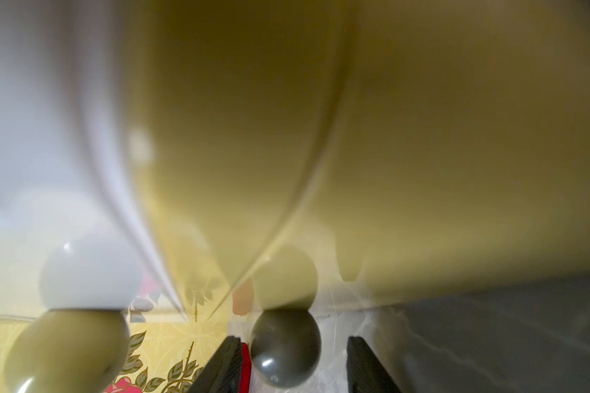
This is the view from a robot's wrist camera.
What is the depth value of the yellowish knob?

6.5cm, roughly.

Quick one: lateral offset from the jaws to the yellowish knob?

I'd say 6.1cm to the left.

